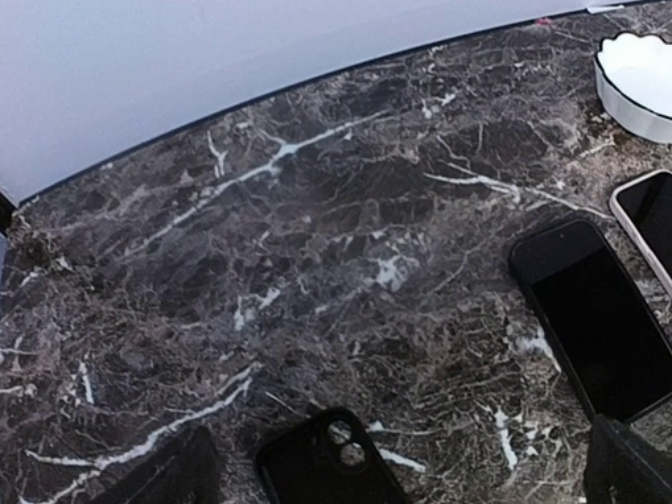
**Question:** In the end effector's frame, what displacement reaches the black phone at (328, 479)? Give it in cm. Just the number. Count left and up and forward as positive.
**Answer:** [4.2, -15.9, 9.5]

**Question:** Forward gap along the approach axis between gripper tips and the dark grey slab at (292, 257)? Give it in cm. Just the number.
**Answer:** 23.9

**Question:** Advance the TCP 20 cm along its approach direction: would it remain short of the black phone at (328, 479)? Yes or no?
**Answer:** No

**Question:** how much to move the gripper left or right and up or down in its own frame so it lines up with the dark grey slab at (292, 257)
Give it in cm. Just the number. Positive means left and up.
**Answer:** [8.1, -8.1]

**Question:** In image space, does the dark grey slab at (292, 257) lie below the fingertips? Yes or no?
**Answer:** No

